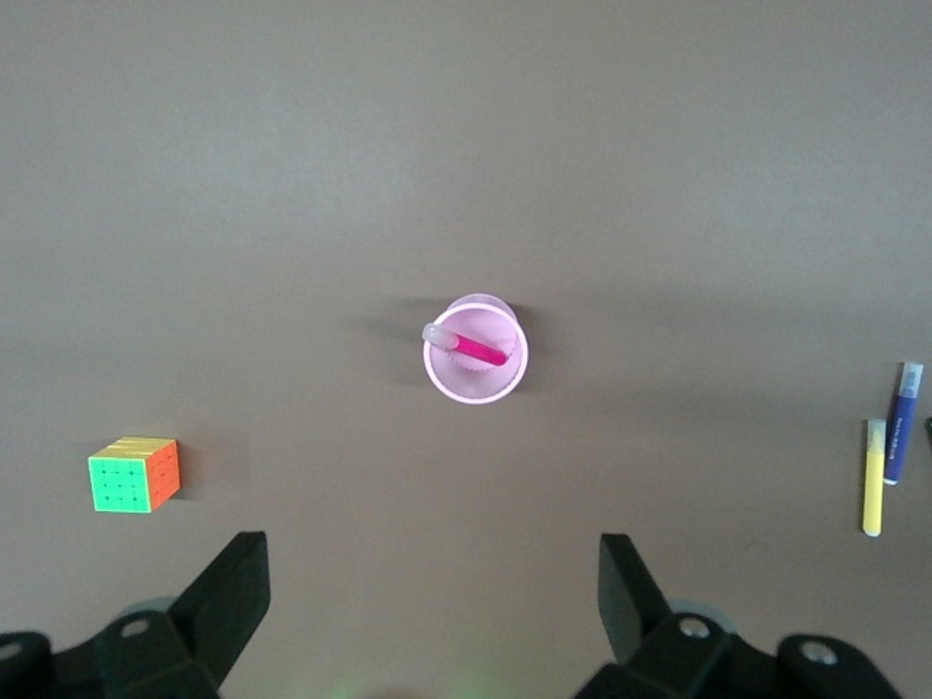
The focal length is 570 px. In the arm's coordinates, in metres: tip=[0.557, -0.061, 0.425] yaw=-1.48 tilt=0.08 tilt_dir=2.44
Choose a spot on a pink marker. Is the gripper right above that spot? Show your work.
Pink marker: at (434, 334)
Going straight down, the gripper lands at: (482, 362)
Gap right in the image: about -0.037 m
Gap up in the image: about 0.035 m
Image right, in the arm's axes = (cos(yaw), sin(yaw)) = (cos(-1.48), sin(-1.48)) = (0.091, -0.996)
Image up, in the arm's axes = (-sin(yaw), cos(yaw)) = (0.996, 0.091)
Move = gap right * image right + gap up * image up = -0.037 * (0.091, -0.996) + 0.035 * (0.996, 0.091) = (0.031, 0.040) m
New position = tip + move = (0.557, -0.061) + (0.031, 0.040) = (0.588, -0.021) m
Length of the move = sqrt(0.031^2 + 0.040^2) = 0.051 m
Lined up (within 0.02 m)? 0.051 >= 0.02, so no
